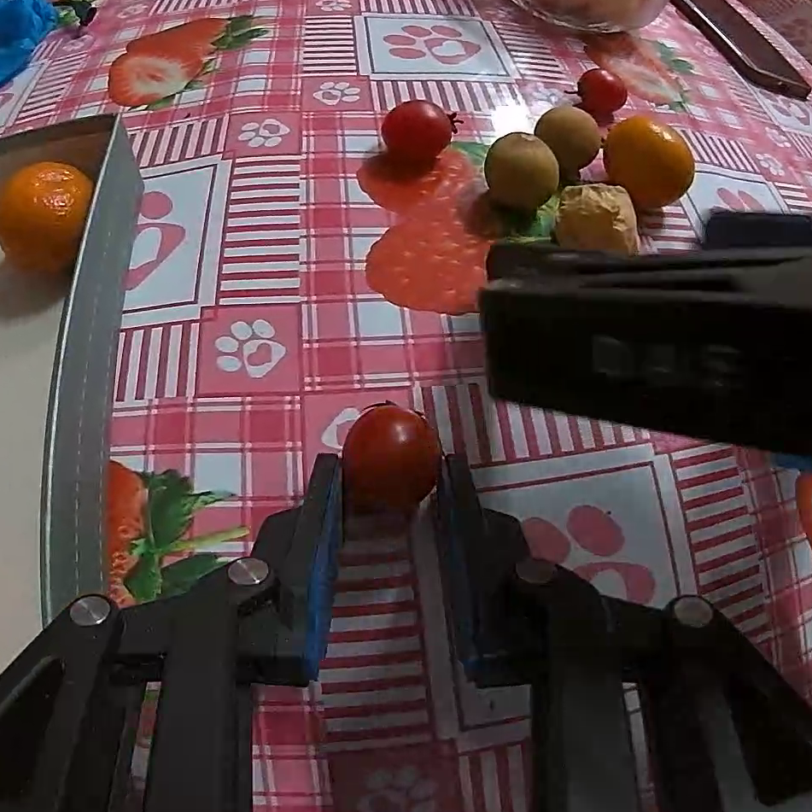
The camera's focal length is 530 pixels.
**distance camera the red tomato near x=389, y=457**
10.6 cm

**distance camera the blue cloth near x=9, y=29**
21.5 cm

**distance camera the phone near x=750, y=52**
26.5 cm

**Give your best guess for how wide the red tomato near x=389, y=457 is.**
2.1 cm

